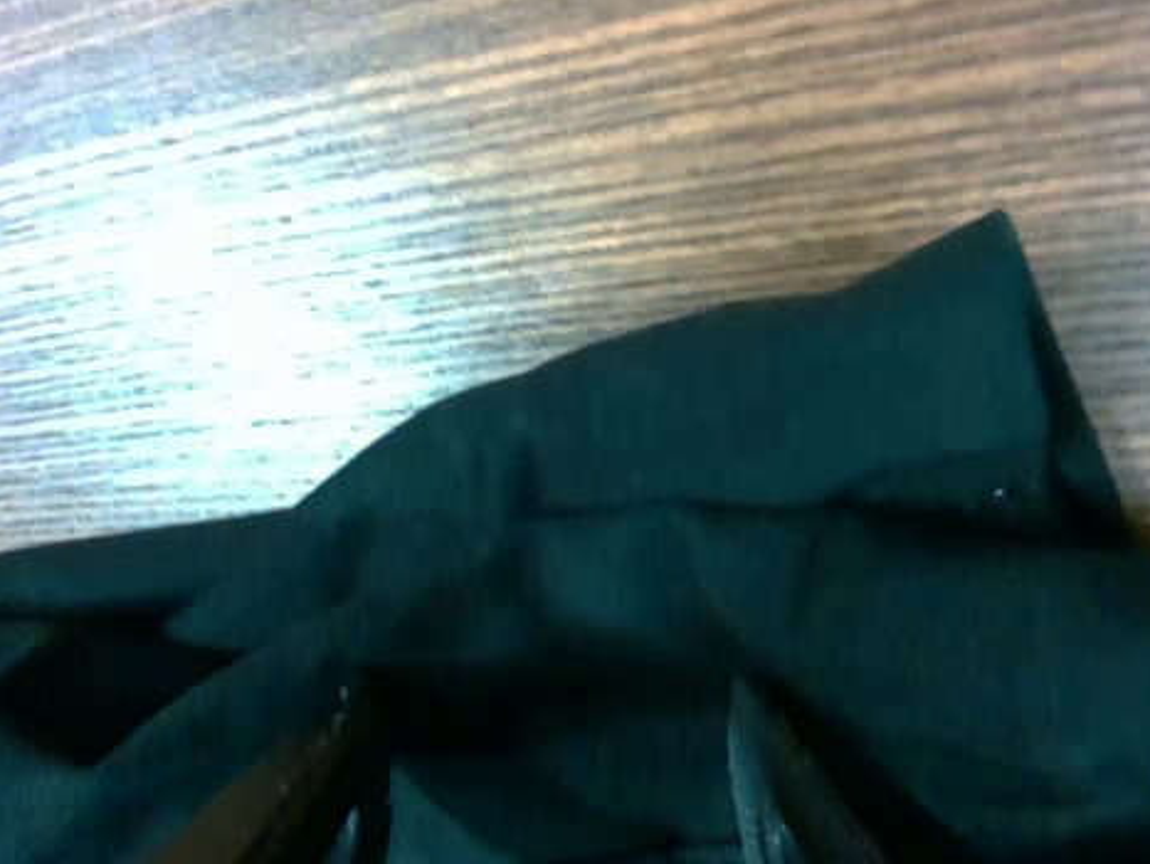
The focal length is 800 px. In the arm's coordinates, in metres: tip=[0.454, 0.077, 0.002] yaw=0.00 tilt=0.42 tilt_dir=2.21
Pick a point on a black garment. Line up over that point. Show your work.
Black garment: pixel (781, 492)
Going straight down, the gripper lands at: (600, 674)
Gap right in the image ≈ 0.022 m
Gap up in the image ≈ 0.026 m
Image right, in the arm's axes = (cos(yaw), sin(yaw)) = (cos(0.00), sin(0.00)) = (1.000, 0.000)
Image up, in the arm's axes = (-sin(yaw), cos(yaw)) = (0.000, 1.000)
Move = gap right × image right + gap up × image up = 0.022 × (1.000, 0.000) + 0.026 × (0.000, 1.000) = (0.022, 0.026) m
Goal = tip + move = (0.454, 0.077) + (0.022, 0.026) = (0.476, 0.103) m
Length of the move = √(0.022² + 0.026²) = 0.034 m
Lined up to begin with (within 0.02 m)? 0.034 ≥ 0.02, so no
